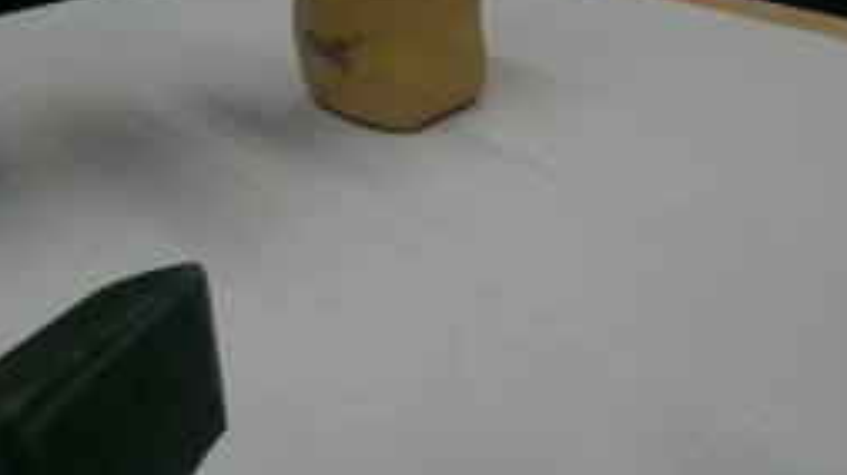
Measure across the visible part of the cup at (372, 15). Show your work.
Real span ≈ 7.8 cm
Opposite edges: (292, 15), (480, 15)
Span in the image = 480 - 292 = 188 px
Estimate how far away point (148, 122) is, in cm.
31.2
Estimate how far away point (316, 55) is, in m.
0.30
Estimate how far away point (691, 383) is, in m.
0.19
